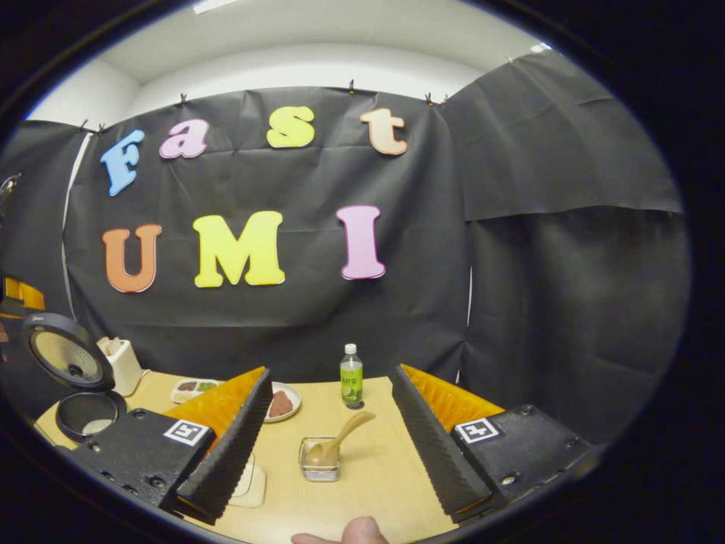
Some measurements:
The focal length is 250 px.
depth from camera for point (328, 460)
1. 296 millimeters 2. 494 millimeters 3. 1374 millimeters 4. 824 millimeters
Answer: 1.
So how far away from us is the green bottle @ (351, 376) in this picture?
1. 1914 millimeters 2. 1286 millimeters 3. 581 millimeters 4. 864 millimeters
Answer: 3.
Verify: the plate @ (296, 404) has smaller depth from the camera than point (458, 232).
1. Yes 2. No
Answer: 1.
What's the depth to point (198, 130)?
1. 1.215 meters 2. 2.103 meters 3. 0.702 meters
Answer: 3.
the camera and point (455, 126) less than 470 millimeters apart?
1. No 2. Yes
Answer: 1.
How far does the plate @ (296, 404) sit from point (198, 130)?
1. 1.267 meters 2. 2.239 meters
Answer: 1.
